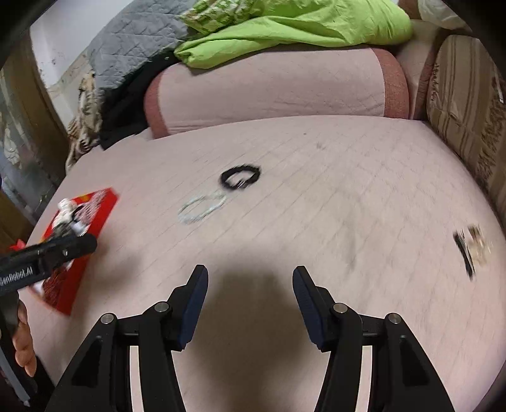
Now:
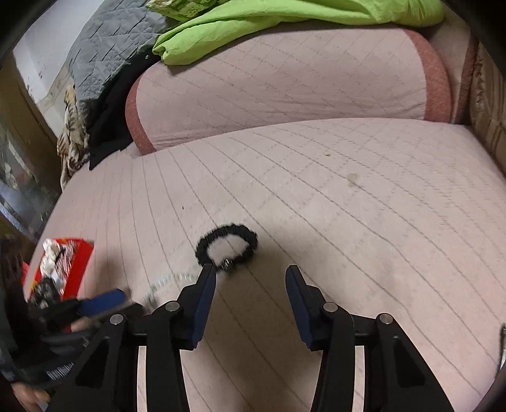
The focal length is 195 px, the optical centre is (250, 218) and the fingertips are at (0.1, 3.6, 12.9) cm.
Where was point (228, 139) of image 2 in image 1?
[232, 128]
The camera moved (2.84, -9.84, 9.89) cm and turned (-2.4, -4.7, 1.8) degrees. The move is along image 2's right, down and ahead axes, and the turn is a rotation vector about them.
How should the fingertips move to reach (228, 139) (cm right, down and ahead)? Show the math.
Match in image 1: (232, 128)
Lens distortion: too large to triangulate
Depth by eye: about 32.0 cm
Right of the camera: about -3.8 cm
Down from the camera: about -13.8 cm
From the fingertips = (right, down, depth) - fingertips = (-3.8, -13.8, 32.0) - (0.1, 3.6, 12.9) = (-3.9, -17.4, 19.1) cm
Between the fingers? no
